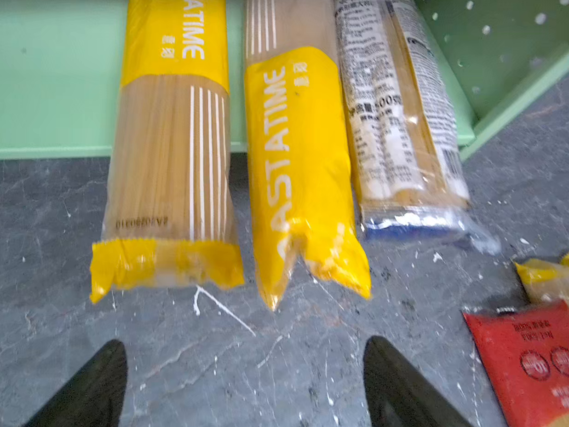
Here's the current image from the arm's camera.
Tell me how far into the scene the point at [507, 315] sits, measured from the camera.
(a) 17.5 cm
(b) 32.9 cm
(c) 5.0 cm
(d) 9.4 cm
b
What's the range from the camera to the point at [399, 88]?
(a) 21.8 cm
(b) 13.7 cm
a
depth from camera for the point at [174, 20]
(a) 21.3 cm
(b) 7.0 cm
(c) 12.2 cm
a
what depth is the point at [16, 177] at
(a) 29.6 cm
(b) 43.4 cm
a
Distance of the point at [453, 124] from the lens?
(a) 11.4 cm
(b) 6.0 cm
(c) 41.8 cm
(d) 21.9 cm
d
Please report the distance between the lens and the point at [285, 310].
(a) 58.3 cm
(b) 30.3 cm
b
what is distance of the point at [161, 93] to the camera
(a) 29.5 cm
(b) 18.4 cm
b
